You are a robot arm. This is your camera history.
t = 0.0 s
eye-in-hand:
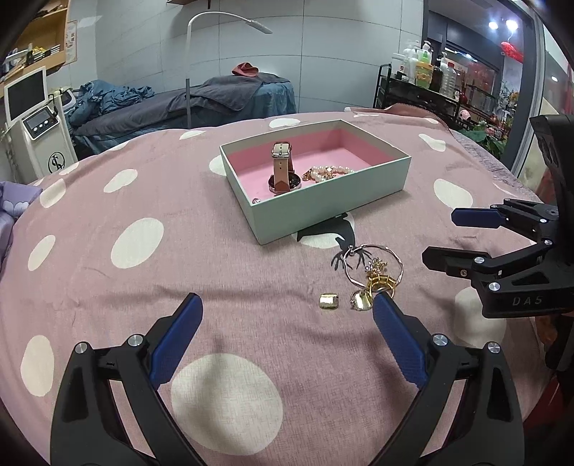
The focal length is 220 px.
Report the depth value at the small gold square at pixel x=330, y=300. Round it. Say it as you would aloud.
Six inches.
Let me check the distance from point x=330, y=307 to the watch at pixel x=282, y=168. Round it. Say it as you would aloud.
Six inches.
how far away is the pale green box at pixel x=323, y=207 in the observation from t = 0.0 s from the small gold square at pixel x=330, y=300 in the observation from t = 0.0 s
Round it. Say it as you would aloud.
Four inches.
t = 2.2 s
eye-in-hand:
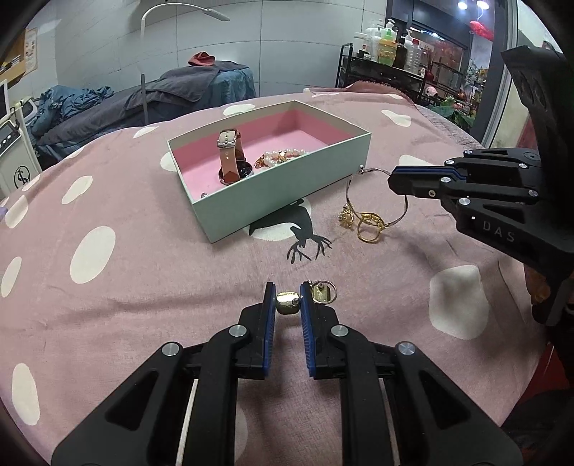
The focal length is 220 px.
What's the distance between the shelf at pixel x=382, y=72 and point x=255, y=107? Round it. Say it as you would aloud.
Twenty-six inches.
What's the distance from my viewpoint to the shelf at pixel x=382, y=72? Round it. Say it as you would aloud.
Twenty-six inches.
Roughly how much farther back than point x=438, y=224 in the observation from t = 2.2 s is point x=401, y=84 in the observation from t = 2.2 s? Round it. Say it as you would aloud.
Twenty inches.
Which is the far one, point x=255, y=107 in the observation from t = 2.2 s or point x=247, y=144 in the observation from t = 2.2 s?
Point x=255, y=107 in the observation from t = 2.2 s.
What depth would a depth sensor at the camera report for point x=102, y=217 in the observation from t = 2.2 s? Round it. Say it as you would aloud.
Eight inches.
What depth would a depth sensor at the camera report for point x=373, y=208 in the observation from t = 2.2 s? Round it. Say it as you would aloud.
Eight inches.
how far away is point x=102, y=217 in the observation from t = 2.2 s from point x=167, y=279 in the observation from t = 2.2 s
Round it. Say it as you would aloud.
Six inches.
